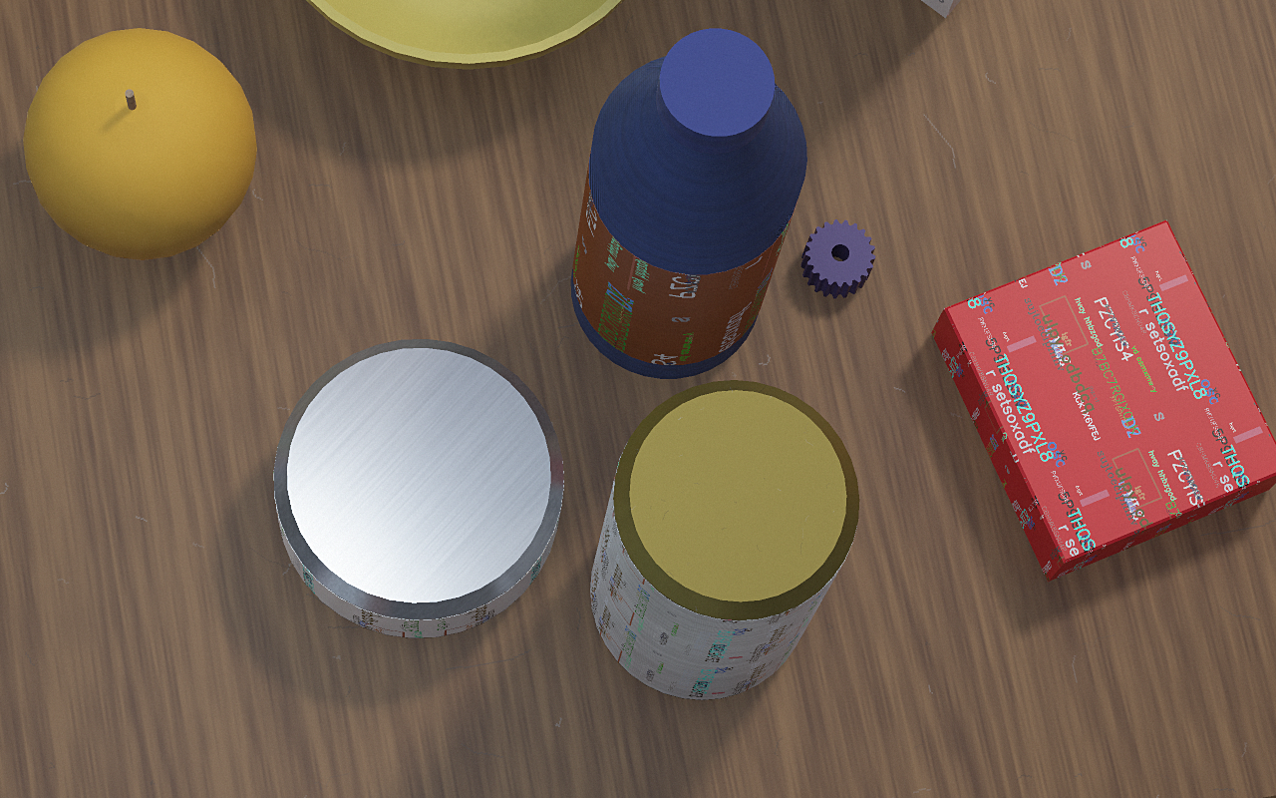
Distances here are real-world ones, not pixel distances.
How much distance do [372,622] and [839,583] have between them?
5.62 inches

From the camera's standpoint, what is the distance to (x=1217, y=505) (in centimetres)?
98.1

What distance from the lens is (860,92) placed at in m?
1.02

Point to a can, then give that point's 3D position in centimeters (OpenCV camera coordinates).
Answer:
(419, 488), at (-6.4, 2.6, 94.3)

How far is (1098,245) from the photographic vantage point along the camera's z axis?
40.00 inches

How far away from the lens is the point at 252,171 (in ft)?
3.18

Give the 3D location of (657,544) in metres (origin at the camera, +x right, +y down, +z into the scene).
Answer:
(0.005, 0.038, 0.854)

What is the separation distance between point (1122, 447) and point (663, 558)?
18.4 cm

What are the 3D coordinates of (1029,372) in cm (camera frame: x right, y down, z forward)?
(11.8, -0.8, 97.5)

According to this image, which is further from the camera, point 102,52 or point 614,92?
point 102,52

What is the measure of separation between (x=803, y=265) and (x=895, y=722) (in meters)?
0.14

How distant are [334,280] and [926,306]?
18.4 cm

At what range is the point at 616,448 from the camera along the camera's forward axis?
0.99m

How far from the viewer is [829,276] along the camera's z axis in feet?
3.26

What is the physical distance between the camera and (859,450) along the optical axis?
992 millimetres

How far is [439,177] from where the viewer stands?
3.305 feet

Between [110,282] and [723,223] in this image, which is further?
[110,282]
